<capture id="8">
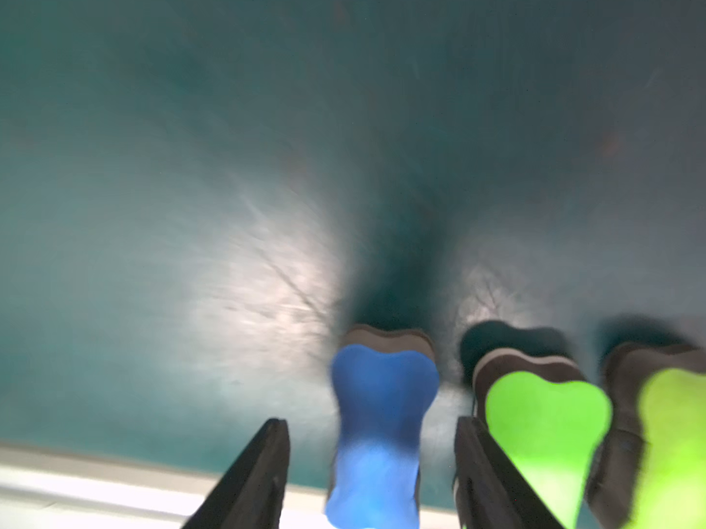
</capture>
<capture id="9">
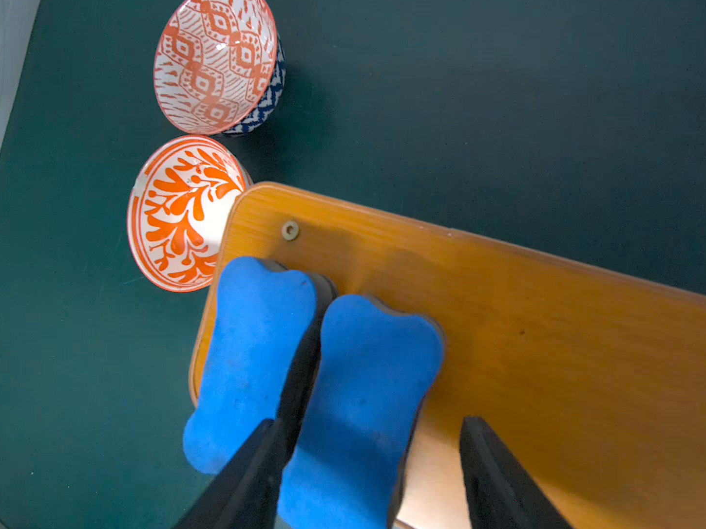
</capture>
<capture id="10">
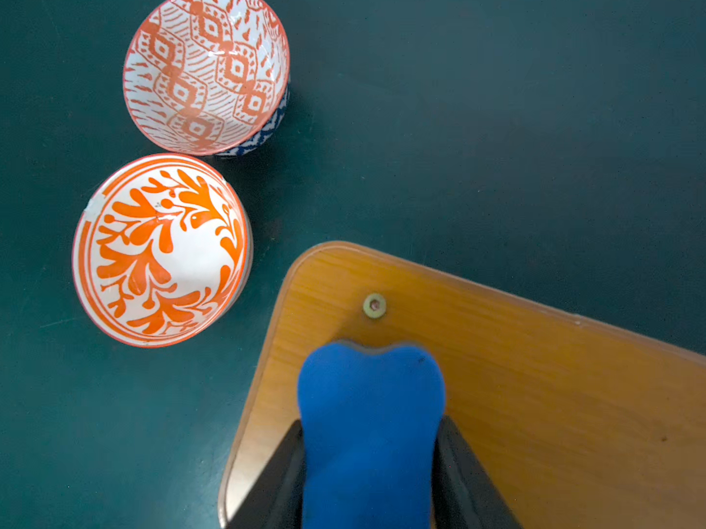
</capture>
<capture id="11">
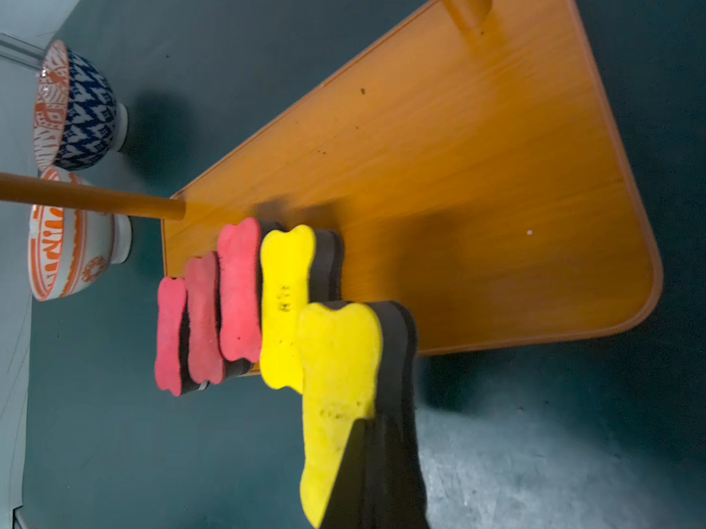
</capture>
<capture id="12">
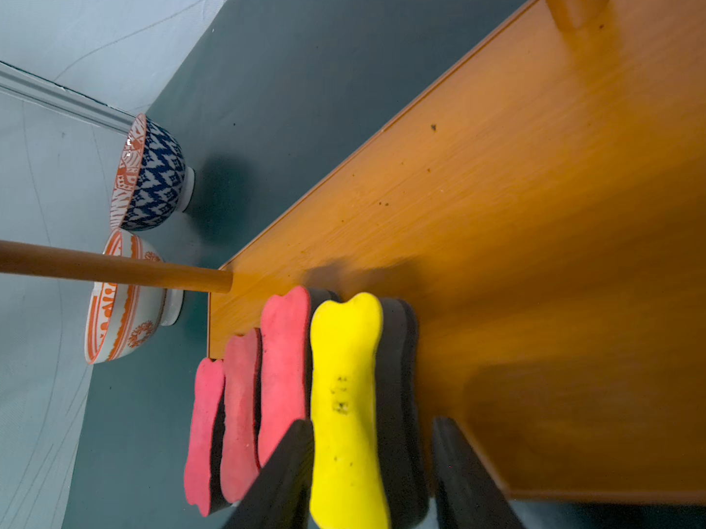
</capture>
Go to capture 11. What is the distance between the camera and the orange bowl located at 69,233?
273 millimetres

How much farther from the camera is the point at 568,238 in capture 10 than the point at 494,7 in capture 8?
139 millimetres

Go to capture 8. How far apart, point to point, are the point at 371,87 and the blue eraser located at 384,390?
98 millimetres

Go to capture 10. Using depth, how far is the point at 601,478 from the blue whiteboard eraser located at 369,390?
75 millimetres

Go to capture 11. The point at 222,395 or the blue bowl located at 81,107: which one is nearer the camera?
the point at 222,395

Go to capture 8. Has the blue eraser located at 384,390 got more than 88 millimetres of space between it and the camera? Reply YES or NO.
YES

